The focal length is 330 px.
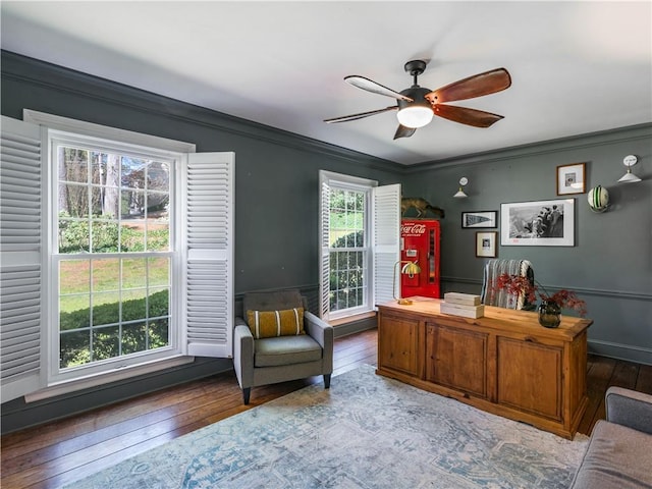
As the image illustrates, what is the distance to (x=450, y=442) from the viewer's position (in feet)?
7.38

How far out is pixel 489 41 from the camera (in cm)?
210

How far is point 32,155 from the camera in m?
2.30

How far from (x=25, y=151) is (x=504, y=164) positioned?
17.0 feet

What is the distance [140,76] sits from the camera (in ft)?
8.50

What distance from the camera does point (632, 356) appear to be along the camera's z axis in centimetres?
376

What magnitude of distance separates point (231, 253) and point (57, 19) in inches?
76.6

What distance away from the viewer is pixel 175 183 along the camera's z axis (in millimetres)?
3178

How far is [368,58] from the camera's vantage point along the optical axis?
2305 millimetres

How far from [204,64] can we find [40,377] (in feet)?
8.38

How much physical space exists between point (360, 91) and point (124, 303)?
9.04ft

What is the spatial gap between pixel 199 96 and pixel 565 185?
171 inches

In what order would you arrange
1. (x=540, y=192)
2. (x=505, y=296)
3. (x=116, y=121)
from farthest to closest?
(x=540, y=192) > (x=505, y=296) > (x=116, y=121)

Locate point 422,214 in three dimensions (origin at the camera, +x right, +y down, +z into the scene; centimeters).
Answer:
(154, -48, 529)

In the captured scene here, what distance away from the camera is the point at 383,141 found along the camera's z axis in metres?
4.23

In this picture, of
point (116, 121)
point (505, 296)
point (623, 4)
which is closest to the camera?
point (623, 4)

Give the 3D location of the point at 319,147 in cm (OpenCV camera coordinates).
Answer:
(-9, -126, 428)

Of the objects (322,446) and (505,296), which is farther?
(505,296)

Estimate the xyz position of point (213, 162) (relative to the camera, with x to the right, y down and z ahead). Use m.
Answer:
(-1.06, -0.77, 3.10)

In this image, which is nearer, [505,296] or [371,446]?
[371,446]

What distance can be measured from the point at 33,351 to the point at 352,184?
3819mm

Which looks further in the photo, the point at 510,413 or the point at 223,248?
the point at 223,248

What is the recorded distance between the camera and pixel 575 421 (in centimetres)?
237
